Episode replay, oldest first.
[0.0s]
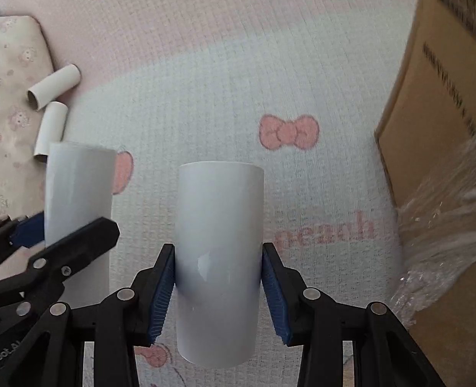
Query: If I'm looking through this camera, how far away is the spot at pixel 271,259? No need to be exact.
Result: 11 centimetres
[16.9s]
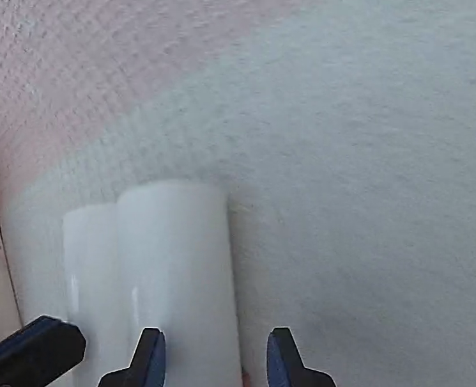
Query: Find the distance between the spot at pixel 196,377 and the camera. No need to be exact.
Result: 13 centimetres
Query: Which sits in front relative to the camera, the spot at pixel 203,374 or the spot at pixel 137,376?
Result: The spot at pixel 137,376
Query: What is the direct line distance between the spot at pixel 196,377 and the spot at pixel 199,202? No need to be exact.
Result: 7 centimetres
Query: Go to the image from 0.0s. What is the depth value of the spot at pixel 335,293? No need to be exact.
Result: 16 centimetres
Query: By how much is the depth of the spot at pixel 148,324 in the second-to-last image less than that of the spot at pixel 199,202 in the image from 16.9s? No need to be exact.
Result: 8 centimetres
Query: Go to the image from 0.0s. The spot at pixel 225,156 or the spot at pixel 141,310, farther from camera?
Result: The spot at pixel 225,156
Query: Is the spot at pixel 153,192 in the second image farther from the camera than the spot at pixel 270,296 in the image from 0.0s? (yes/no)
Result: Yes
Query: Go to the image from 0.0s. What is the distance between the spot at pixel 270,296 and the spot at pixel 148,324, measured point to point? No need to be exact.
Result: 5 centimetres
